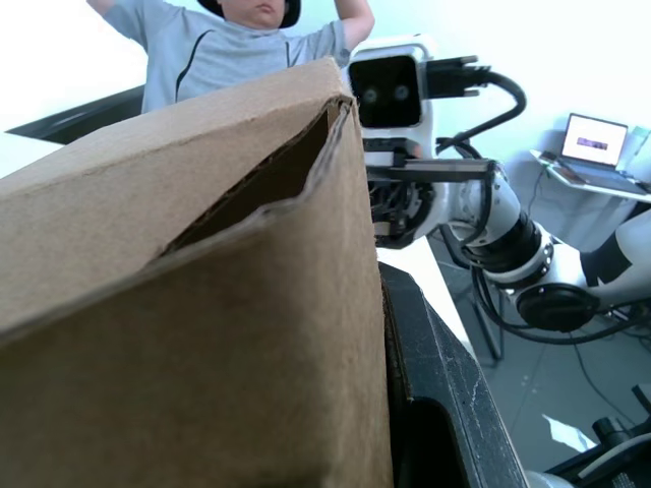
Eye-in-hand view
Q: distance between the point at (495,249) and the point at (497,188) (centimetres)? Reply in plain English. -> Estimated: 5.8 centimetres.
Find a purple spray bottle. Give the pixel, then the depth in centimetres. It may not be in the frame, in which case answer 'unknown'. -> unknown
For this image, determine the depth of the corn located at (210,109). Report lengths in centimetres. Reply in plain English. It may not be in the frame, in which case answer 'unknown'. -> unknown
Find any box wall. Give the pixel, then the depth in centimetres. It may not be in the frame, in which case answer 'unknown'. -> (182,294), 4.7 centimetres
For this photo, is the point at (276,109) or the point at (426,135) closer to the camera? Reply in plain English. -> Looks like the point at (276,109).
